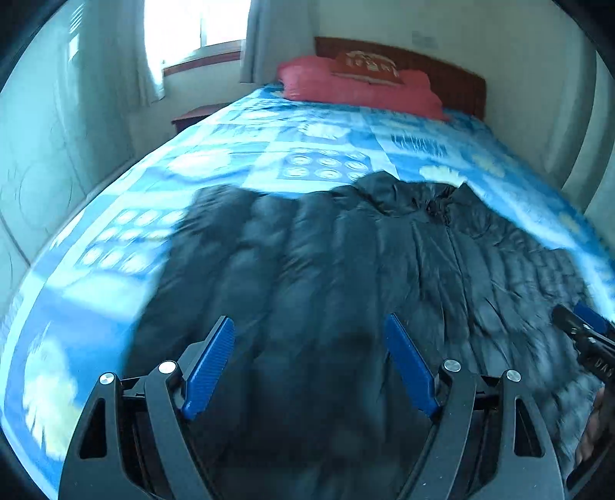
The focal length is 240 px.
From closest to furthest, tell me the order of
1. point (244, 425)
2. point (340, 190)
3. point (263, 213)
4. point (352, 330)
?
point (244, 425), point (352, 330), point (263, 213), point (340, 190)

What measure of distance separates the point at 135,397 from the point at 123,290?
18.1 centimetres

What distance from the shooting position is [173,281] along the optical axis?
5.93 inches

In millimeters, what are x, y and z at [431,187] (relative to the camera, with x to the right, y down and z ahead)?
(170, -97, 293)

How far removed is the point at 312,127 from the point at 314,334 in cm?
54.9

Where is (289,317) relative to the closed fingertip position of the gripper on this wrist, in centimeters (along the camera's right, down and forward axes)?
(-1.3, 0.4, 1.8)

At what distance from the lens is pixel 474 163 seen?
0.484 metres

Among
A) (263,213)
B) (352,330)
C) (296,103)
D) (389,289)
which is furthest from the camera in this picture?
(296,103)

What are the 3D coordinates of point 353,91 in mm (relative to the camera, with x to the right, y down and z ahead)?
(189, -718, 835)

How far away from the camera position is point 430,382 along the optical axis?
6.5cm

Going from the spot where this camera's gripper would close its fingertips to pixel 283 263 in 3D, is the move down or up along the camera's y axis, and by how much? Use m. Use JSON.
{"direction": "up", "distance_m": 0.030}

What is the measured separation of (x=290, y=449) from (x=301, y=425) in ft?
0.048

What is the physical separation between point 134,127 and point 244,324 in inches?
84.24

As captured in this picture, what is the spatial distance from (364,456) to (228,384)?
84 mm

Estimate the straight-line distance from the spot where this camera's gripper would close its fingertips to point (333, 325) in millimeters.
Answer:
23

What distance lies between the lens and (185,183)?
1.078ft

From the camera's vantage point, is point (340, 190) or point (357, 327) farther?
point (340, 190)

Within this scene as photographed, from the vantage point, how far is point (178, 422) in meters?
0.044

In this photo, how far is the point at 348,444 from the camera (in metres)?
0.094

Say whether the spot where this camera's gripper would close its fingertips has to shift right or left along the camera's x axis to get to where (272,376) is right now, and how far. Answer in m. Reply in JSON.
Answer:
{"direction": "left", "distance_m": 0.021}

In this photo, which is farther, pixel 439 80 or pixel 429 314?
pixel 439 80

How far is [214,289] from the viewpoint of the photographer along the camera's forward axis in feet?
0.508

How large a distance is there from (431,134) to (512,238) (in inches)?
21.37

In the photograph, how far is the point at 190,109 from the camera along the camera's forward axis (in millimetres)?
1274

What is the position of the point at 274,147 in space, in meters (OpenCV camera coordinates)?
(-0.071, -0.218, 0.433)

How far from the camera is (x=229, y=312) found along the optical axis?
145mm

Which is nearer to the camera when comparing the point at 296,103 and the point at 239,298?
the point at 239,298
